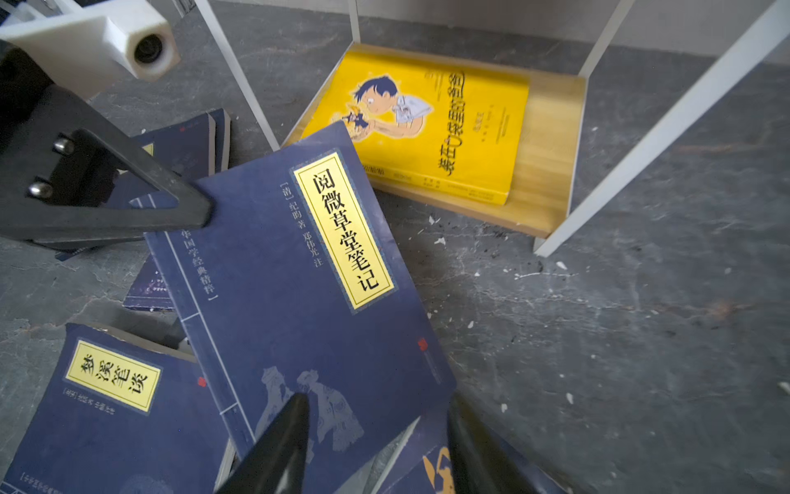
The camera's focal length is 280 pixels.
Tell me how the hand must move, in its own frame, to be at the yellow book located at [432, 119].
Measured from the fingertips in the gripper's frame, the yellow book located at [432, 119] lies 0.050 meters right, 0.071 meters up and 0.242 meters forward.
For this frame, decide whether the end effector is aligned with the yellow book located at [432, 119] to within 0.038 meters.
No
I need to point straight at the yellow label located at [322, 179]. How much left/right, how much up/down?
Relative to where the gripper currently aims, the yellow label located at [322, 179] lies 0.039 meters left and 0.044 meters up.
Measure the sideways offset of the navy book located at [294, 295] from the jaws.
To be in line with the navy book located at [294, 295], the fingertips should slide 0.053 meters left.
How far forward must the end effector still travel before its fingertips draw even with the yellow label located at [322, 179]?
The forward offset of the yellow label located at [322, 179] from the gripper's fingertips along the gripper's axis is 0.117 meters.
